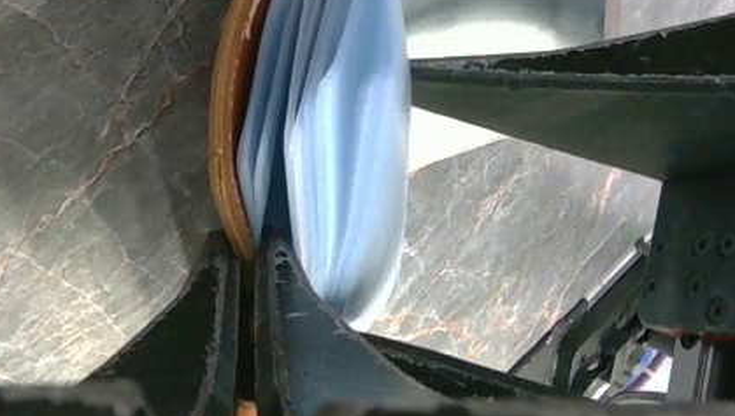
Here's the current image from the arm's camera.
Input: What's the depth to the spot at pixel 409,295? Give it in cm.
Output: 27.7 centimetres
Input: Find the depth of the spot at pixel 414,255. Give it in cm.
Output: 26.7 centimetres
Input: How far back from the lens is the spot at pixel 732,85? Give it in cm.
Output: 14.4 centimetres
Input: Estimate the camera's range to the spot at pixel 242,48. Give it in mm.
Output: 139 millimetres
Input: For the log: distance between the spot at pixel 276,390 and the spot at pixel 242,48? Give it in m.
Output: 0.082 metres
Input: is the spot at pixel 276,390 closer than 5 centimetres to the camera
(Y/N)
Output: N
